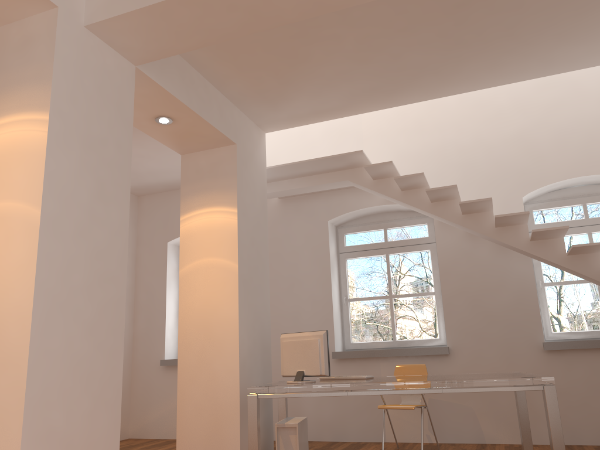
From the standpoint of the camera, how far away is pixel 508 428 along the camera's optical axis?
5.39 meters

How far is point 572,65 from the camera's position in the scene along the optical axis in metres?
4.67

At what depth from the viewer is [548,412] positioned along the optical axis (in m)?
3.61

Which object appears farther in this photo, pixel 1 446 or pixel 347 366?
pixel 347 366

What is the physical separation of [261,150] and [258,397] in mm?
2675

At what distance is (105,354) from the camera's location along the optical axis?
3037 millimetres

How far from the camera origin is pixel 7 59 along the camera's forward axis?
3.09 m

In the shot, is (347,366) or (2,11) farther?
(347,366)

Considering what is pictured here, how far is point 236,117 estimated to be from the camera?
202 inches

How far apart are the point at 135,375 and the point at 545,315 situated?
529 centimetres

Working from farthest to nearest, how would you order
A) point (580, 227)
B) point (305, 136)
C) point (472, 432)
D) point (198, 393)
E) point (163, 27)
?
point (305, 136), point (580, 227), point (472, 432), point (198, 393), point (163, 27)

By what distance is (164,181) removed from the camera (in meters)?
7.18

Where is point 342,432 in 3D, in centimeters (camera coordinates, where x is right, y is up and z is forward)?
(49, -238, 598)

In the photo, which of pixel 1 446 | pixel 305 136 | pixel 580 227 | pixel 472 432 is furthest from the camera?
pixel 305 136

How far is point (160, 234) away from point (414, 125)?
385cm

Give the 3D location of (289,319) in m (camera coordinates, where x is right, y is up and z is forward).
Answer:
(-0.14, -1.18, 6.51)

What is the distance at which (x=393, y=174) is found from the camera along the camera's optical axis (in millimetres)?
5656

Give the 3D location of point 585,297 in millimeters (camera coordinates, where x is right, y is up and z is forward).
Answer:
(3979, -1018, 7254)

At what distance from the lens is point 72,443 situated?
2.73m

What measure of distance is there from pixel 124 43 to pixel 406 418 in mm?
4706

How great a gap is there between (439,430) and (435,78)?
3675mm

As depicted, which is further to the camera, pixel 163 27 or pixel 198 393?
pixel 198 393

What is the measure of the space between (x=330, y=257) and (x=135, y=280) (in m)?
2.94
